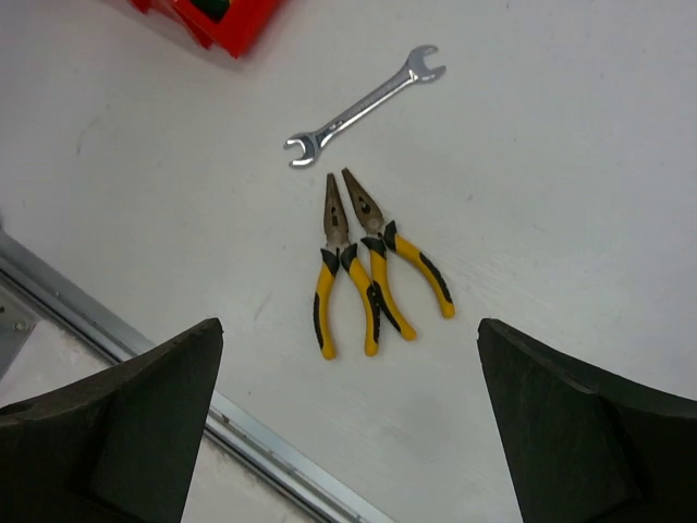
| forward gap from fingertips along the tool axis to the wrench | 31.3 centimetres |
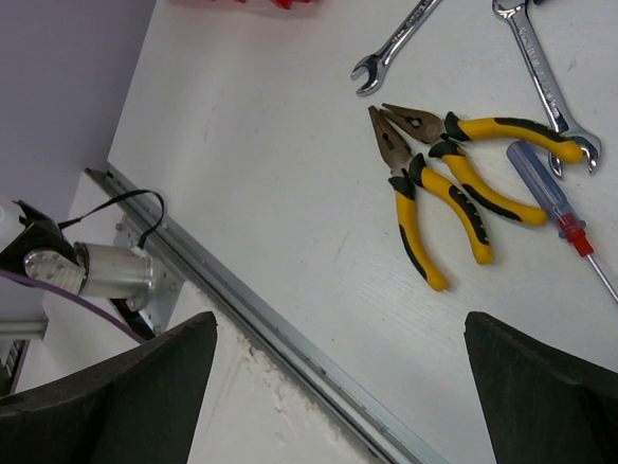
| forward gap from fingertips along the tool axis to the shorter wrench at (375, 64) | 27.1 centimetres |
